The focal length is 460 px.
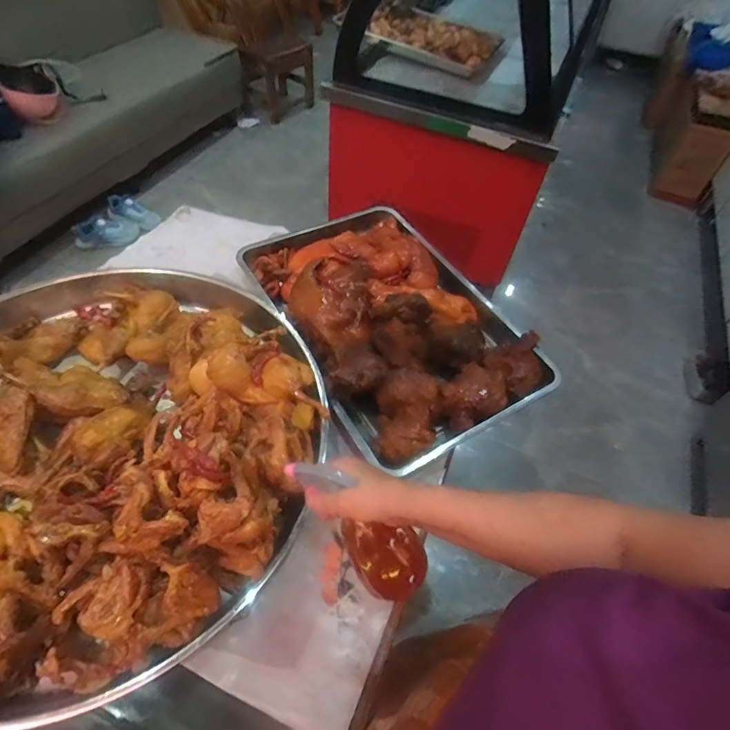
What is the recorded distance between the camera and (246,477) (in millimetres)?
587

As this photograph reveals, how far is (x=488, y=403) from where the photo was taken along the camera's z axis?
755mm

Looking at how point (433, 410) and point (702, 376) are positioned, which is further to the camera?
point (702, 376)

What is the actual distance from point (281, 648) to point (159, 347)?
513mm

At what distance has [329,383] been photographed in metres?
0.738

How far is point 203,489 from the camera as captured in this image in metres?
0.529

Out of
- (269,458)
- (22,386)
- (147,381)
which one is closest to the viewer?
(269,458)

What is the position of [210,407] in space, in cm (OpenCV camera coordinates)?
(-21.9, 6.0, 64.9)

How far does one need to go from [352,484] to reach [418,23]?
221.3cm

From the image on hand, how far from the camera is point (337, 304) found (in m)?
0.788

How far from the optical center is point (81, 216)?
2.154 meters

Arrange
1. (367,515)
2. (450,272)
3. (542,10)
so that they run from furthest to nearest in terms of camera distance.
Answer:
(542,10), (450,272), (367,515)

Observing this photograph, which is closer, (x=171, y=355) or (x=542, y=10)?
(x=171, y=355)

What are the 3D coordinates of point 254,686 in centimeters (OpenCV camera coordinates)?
(-13.3, 38.4, 54.6)

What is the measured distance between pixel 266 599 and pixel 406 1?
232.3 cm

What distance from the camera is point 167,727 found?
41.00 inches

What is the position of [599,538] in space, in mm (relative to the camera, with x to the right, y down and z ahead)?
(186, 138, 361)

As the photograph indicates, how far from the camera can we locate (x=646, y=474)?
5.463 ft

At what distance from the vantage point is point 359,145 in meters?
1.879

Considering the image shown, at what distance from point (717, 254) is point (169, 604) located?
2.737 m

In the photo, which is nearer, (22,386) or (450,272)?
(22,386)

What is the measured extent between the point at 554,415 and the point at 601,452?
21.1cm

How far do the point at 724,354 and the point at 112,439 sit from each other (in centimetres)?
237.1
